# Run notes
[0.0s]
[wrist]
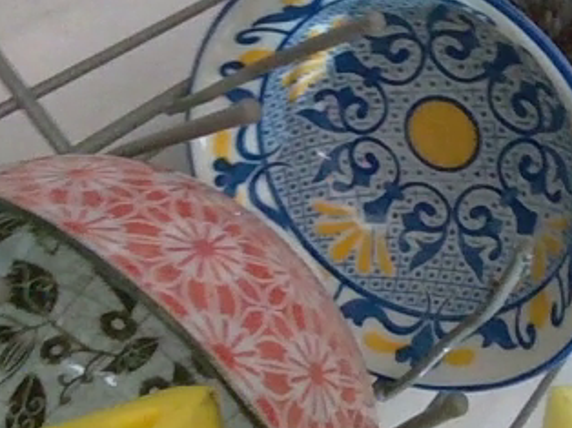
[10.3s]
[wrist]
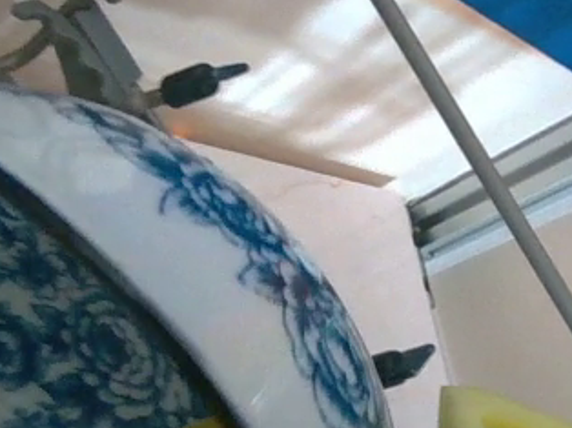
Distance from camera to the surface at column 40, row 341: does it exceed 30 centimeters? no
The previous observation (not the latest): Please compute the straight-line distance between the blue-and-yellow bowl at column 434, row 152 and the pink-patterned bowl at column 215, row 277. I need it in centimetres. around 12.4 centimeters
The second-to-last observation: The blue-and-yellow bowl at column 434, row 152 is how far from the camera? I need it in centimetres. around 21.6 centimeters
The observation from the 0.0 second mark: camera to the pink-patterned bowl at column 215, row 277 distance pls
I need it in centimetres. around 10.9 centimeters
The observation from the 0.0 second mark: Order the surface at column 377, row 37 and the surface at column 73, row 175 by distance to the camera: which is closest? the surface at column 73, row 175
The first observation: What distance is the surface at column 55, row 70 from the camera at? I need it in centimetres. around 20.2 centimeters
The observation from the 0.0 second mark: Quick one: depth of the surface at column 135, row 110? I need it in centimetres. around 20.7 centimeters
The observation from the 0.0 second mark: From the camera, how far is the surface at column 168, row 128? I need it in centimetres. around 20.9 centimeters
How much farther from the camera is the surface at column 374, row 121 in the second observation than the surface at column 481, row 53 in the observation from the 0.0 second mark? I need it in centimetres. 17.6 centimeters
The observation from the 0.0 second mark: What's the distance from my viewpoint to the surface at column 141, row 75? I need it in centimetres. around 21.2 centimeters
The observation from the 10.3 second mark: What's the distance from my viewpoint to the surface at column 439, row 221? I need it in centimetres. around 45.5 centimeters
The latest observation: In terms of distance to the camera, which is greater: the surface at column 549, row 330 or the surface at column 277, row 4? the surface at column 549, row 330
